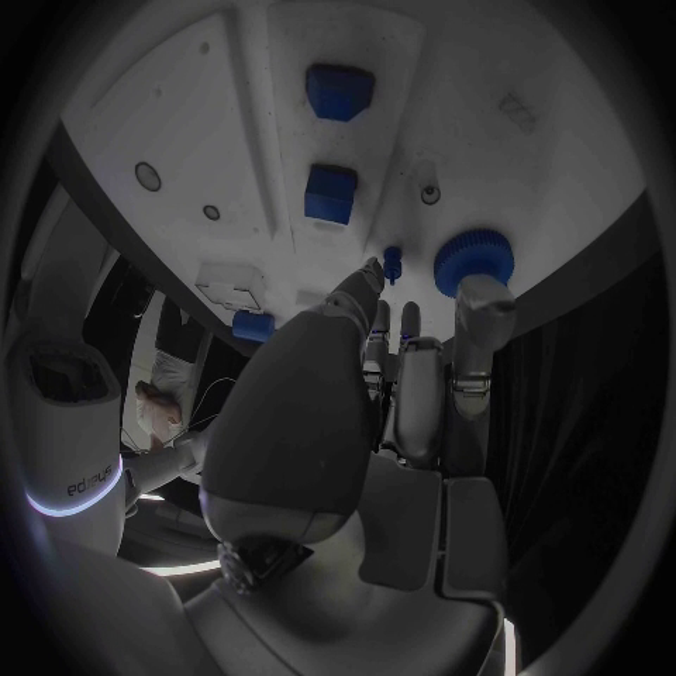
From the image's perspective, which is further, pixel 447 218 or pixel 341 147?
pixel 447 218

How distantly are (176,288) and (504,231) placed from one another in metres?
0.405

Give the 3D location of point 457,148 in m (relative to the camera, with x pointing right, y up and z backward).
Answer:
(0.053, 0.070, -0.062)

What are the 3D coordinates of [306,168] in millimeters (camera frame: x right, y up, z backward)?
(-17, 66, -78)

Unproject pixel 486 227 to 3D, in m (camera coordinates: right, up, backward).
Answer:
(0.091, 0.056, -0.092)

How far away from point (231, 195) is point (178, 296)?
0.292 metres

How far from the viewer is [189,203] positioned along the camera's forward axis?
0.305 ft

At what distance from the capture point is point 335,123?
0.059 metres

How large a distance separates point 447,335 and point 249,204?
0.849ft

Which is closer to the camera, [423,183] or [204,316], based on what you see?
[423,183]

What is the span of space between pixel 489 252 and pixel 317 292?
15.7cm

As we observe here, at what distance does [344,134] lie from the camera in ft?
0.205

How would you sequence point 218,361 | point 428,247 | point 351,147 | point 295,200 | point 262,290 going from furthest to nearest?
1. point 218,361
2. point 262,290
3. point 428,247
4. point 295,200
5. point 351,147

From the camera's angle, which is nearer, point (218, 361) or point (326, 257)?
point (326, 257)

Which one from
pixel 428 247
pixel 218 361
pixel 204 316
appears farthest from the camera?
pixel 218 361

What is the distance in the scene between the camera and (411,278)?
15.4 cm

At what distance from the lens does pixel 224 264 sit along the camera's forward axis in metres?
0.167

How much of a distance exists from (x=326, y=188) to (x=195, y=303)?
34.4cm

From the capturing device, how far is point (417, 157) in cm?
7.1

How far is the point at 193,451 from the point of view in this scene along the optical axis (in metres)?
0.450

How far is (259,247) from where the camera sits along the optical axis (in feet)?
0.474

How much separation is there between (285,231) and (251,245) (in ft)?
0.123

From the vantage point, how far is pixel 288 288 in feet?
0.654
